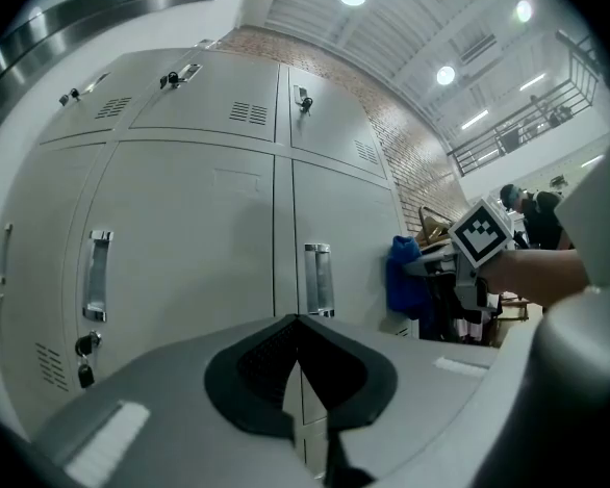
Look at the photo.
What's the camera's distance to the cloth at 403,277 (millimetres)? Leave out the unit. 266
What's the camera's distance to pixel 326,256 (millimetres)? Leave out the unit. 231
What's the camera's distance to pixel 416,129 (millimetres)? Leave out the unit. 2388
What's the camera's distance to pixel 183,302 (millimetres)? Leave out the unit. 141
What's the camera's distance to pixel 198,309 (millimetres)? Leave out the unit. 146
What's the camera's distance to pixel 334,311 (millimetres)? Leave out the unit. 216
